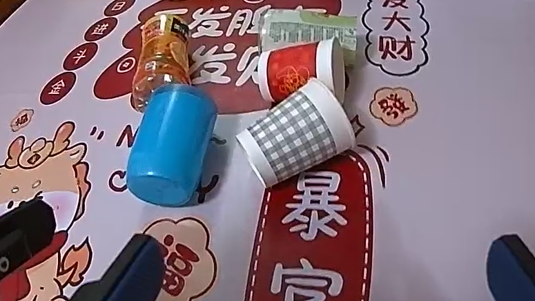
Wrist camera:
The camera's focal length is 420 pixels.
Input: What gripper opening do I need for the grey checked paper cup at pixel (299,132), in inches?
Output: Approx. 2.4 inches.
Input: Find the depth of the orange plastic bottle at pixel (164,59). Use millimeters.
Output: Approx. 415 millimeters.
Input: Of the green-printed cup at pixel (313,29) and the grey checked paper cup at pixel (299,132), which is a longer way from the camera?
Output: The green-printed cup.
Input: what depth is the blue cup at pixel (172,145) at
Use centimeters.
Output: Approx. 34.1 centimeters.
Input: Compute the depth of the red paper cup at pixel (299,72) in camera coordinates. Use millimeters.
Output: Approx. 397 millimeters.
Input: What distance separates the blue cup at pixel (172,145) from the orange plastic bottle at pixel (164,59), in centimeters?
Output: Approx. 11.9 centimeters.
